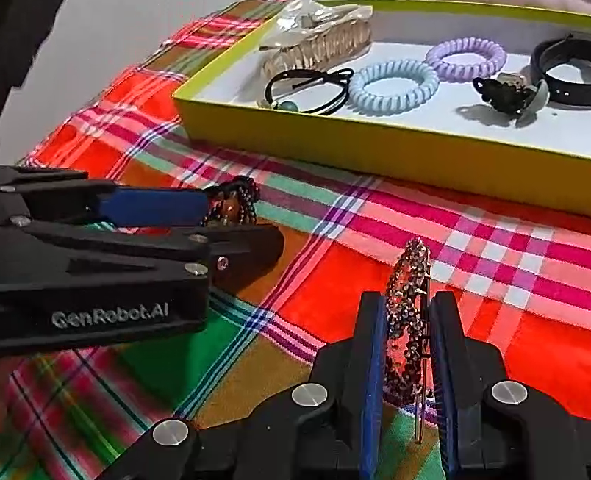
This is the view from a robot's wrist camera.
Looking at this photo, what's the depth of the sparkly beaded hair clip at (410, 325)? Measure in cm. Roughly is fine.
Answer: 11 centimetres, roughly.
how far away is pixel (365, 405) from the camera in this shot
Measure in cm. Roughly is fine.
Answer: I'd say 8 centimetres.
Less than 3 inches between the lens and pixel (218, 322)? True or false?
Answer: false
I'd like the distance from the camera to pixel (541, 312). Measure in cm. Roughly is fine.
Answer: About 14 centimetres from the camera.
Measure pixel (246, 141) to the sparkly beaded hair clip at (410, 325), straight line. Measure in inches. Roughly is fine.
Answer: The distance is about 7 inches.
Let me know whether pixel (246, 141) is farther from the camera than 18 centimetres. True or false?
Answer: true
